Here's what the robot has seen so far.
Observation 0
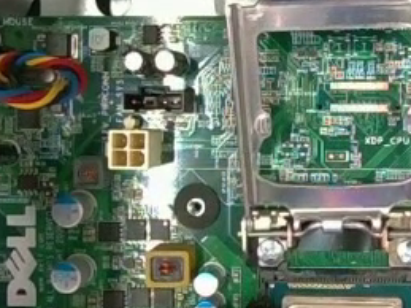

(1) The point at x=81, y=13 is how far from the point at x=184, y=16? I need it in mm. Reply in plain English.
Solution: The segment joining the point at x=184, y=16 and the point at x=81, y=13 has a length of 31 mm.
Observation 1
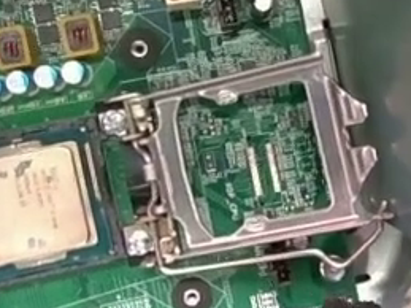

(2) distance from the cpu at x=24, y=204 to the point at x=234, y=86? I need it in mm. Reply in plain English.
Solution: The straight-line distance between the cpu at x=24, y=204 and the point at x=234, y=86 is 66 mm.
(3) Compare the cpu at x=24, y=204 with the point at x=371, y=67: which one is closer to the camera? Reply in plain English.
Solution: Of the cpu at x=24, y=204 and the point at x=371, y=67, the one in front from the camera's view is the point at x=371, y=67.
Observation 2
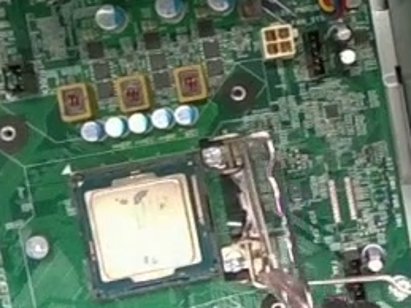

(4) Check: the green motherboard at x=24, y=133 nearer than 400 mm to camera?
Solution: yes
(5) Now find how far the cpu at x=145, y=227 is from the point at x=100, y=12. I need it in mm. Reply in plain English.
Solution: The distance from the point at x=100, y=12 to the cpu at x=145, y=227 is 70 mm.
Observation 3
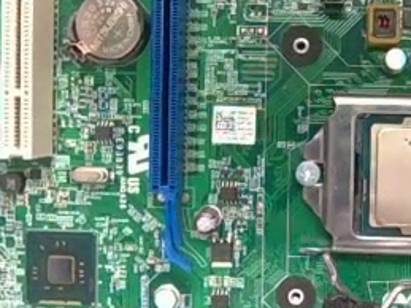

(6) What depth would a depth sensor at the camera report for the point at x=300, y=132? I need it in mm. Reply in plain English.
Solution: In this image, the depth of the point at x=300, y=132 is roughly 186 mm.
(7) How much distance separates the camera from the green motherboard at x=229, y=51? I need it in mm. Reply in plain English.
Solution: In camera coordinates, the green motherboard at x=229, y=51 has a depth of 188 mm.
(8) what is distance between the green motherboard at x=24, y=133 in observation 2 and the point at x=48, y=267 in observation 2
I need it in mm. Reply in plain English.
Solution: Going straight from the green motherboard at x=24, y=133 in observation 2 to the point at x=48, y=267 in observation 2 covers 44 mm.
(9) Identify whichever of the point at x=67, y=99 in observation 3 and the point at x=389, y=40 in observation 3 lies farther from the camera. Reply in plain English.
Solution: Checking the point at x=67, y=99 in observation 3 against the point at x=389, y=40 in observation 3, the farther from the camera turns out to be the point at x=67, y=99 in observation 3.
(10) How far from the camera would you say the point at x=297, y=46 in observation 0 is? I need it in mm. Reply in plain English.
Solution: Looking through the camera, the point at x=297, y=46 in observation 0 is about 160 mm away.
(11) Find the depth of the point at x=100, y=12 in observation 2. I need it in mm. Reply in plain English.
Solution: The distance from the camera to the point at x=100, y=12 in observation 2 comes out to 204 mm.
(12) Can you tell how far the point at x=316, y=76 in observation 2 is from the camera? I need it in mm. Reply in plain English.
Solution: The z-distance from the camera to the point at x=316, y=76 in observation 2 is 208 mm.
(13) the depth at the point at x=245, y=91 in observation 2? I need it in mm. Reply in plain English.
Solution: The range from the camera to the point at x=245, y=91 in observation 2 is 212 mm.
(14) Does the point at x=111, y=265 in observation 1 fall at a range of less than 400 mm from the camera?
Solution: yes
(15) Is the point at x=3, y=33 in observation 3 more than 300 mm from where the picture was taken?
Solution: no
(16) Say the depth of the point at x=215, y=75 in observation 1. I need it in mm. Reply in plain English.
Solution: The point at x=215, y=75 in observation 1 is at a depth of 189 mm.
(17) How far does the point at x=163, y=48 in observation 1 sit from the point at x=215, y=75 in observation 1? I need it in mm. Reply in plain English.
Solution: The distance separating the point at x=215, y=75 in observation 1 and the point at x=163, y=48 in observation 1 is roughly 17 mm.
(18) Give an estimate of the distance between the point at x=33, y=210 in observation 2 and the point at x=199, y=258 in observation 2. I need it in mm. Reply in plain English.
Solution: Straight-line distance, the point at x=33, y=210 in observation 2 to the point at x=199, y=258 in observation 2: 56 mm.
